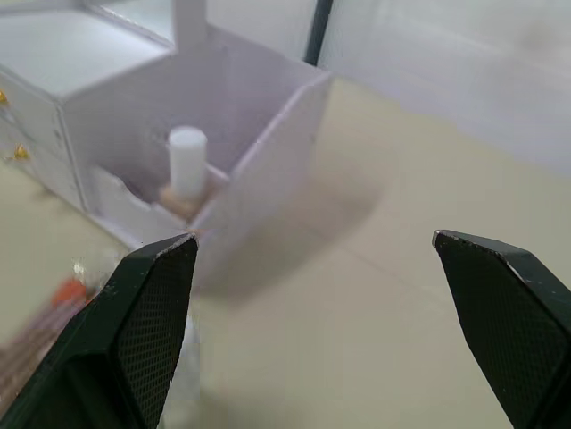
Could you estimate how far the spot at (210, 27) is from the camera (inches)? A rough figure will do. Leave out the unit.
12
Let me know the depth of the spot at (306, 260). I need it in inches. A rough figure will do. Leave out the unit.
13
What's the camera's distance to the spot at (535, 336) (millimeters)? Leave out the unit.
62
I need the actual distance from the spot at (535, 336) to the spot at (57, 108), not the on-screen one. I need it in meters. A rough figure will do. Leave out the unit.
0.28
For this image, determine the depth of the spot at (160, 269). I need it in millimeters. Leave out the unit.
73
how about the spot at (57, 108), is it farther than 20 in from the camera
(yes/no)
no
